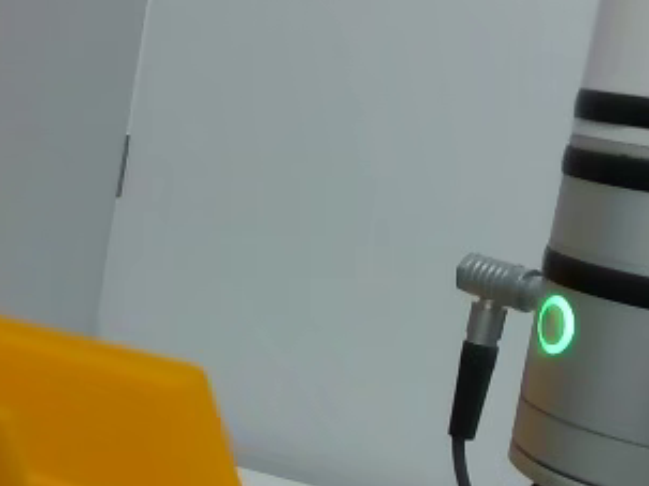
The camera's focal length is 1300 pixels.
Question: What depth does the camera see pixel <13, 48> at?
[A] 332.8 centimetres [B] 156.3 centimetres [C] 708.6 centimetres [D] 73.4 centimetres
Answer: D

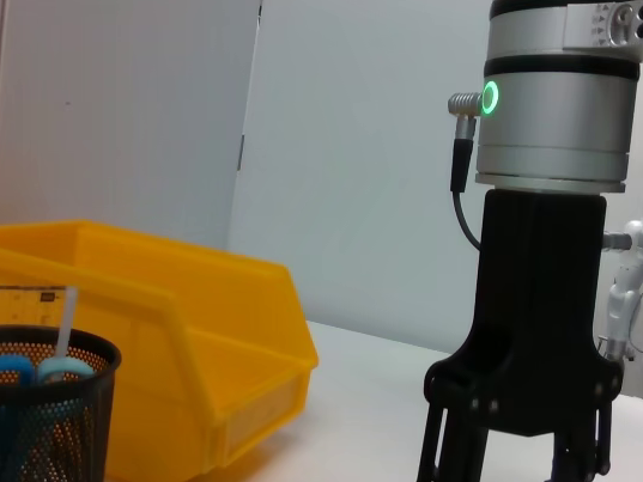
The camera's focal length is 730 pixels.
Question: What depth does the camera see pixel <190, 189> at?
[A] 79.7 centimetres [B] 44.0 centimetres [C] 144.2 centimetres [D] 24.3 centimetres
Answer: A

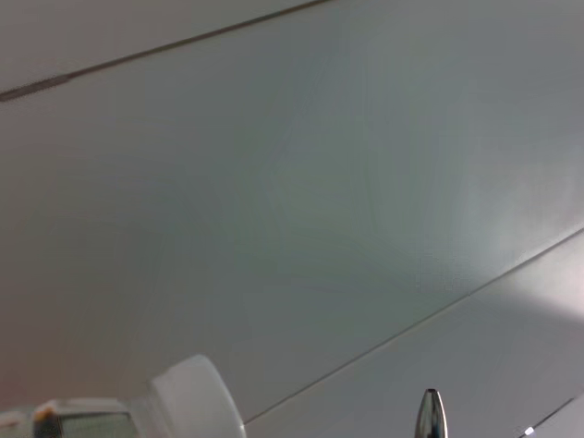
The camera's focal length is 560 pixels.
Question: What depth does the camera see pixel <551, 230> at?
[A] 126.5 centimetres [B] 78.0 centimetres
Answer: B

